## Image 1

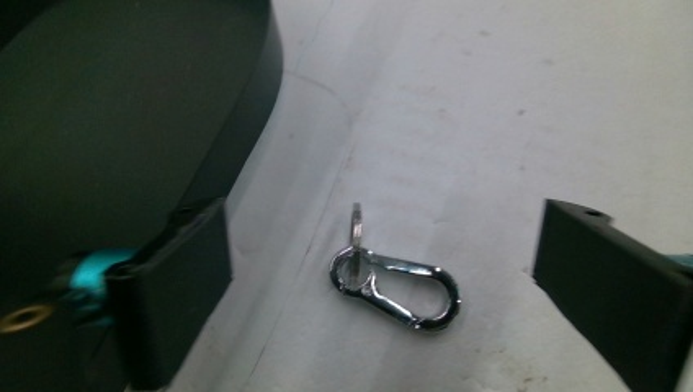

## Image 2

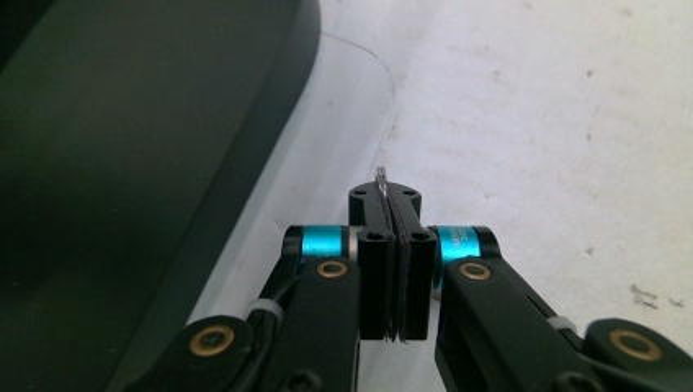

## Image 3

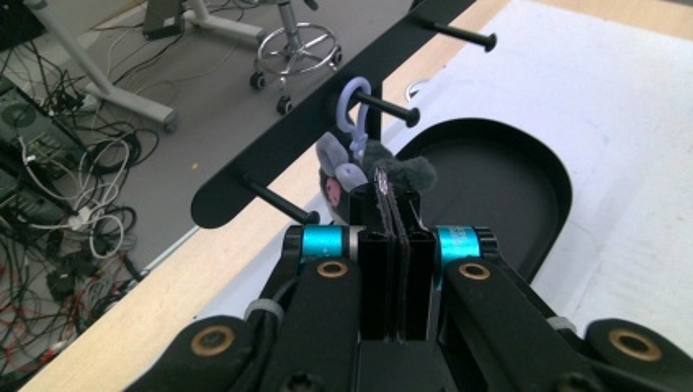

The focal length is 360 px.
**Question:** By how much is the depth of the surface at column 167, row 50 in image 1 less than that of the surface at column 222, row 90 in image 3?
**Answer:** 134.4 cm.

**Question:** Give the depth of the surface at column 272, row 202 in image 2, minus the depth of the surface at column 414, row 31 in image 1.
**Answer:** -3.6 cm.

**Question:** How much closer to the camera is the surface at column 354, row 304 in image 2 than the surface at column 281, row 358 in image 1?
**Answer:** 6.5 cm.

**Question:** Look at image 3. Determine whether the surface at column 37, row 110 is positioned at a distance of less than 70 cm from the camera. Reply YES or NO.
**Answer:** NO.

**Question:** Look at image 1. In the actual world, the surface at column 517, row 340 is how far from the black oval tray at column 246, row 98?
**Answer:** 13.3 cm.

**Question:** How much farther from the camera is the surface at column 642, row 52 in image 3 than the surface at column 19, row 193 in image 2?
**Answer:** 28.3 cm.

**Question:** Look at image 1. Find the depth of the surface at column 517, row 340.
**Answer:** 12.9 cm.

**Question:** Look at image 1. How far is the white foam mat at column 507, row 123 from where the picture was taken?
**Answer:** 15.6 cm.

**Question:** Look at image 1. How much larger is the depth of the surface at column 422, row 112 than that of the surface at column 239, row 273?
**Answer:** 2.2 cm.

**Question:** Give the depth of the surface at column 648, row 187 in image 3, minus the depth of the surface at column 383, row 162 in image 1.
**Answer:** 17.8 cm.

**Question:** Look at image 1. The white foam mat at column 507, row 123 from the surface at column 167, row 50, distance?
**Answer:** 16.0 cm.

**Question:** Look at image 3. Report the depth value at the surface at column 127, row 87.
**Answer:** 159.9 cm.

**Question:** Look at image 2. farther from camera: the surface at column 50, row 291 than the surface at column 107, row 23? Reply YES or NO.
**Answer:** NO.

